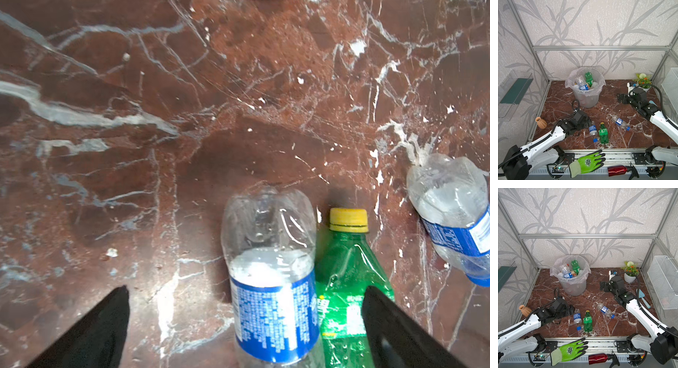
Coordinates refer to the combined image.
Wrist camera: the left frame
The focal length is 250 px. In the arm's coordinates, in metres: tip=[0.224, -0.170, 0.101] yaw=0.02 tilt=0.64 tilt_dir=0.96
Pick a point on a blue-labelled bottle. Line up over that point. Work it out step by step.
Blue-labelled bottle: pixel (275, 308)
Spot straight below the gripper: (189, 240)
Error right in the image ≈ 0.036 m
Error up in the image ≈ -0.027 m
Image right, in the arm's axes = (cos(yaw), sin(yaw)) = (cos(0.02), sin(0.02)) = (1.000, 0.020)
Image up, in the arm's axes = (-sin(yaw), cos(yaw)) = (-0.020, 1.000)
Move = error right × image right + error up × image up = 0.036 × (1.000, 0.020) + (-0.027) × (-0.020, 1.000) = (0.037, -0.026) m
New position = tip + move = (0.224, -0.170) + (0.037, -0.026) = (0.261, -0.196) m
Length of the move = √(0.037² + (-0.026)²) = 0.045 m
Lined up before moving (within 0.02 m)? 0.045 ≥ 0.02, so no
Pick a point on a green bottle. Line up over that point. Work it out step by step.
Green bottle: pixel (348, 285)
Spot straight below the gripper: (189, 240)
Error right in the image ≈ 0.119 m
Error up in the image ≈ -0.039 m
Image right, in the arm's axes = (cos(yaw), sin(yaw)) = (cos(0.02), sin(0.02)) = (1.000, 0.020)
Image up, in the arm's axes = (-sin(yaw), cos(yaw)) = (-0.020, 1.000)
Move = error right × image right + error up × image up = 0.119 × (1.000, 0.020) + (-0.039) × (-0.020, 1.000) = (0.120, -0.037) m
New position = tip + move = (0.224, -0.170) + (0.120, -0.037) = (0.344, -0.207) m
Length of the move = √(0.120² + (-0.037)²) = 0.126 m
Lined up before moving (within 0.02 m)? 0.126 ≥ 0.02, so no
